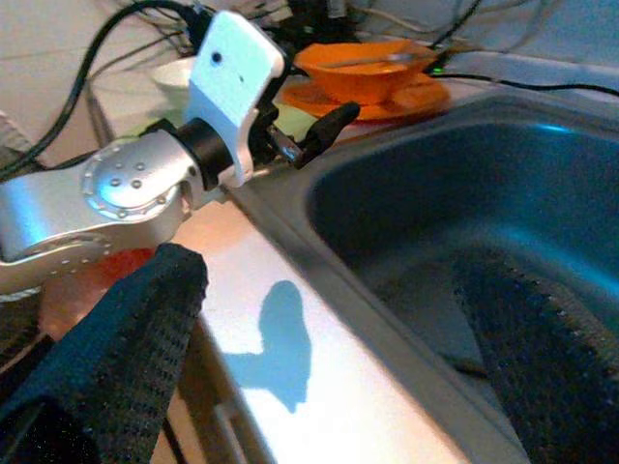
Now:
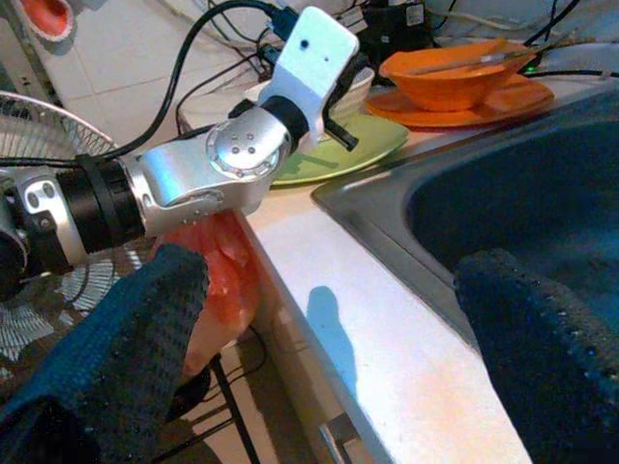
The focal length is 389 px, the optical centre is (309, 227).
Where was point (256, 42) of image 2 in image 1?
[177, 19]
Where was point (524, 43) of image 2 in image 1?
[430, 46]
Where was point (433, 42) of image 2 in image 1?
[354, 36]
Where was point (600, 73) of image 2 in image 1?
[490, 79]
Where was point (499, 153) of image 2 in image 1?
[399, 147]
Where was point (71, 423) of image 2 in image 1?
on the gripper
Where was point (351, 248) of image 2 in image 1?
[250, 235]
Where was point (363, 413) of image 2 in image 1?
[240, 387]
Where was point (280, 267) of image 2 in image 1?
hidden
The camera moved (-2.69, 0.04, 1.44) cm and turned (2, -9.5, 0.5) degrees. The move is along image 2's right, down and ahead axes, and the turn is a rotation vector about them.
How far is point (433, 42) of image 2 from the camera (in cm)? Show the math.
In image 1: (354, 36)
Lens distortion: small
Corrected for the turn = (354, 36) rotated by (-2, 9.5, -0.5) degrees = (418, 46)
Parallax in x = 418 - 433 = -15 px
Pixels from centre = 418 - 309 = 109 px
Depth = (focal length * move right - pixels from centre * move ahead) / parallax = (389 * (-2.69) - 109 * 1.44) / (-15) = (-1046.41 - 156.96) / (-15) = -1203.37 / (-15) = 80.2 cm
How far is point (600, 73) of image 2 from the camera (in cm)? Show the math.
In image 1: (490, 79)
Lens distortion: small
Corrected for the turn = (490, 79) rotated by (-2, 9.5, -0.5) degrees = (571, 79)
Parallax in x = 571 - 600 = -29 px
Pixels from centre = 571 - 309 = 262 px
Depth = (focal length * move right - pixels from centre * move ahead) / parallax = (389 * (-2.69) - 262 * 1.44) / (-29) = (-1046.41 - 377.28) / (-29) = -1423.69 / (-29) = 49.1 cm
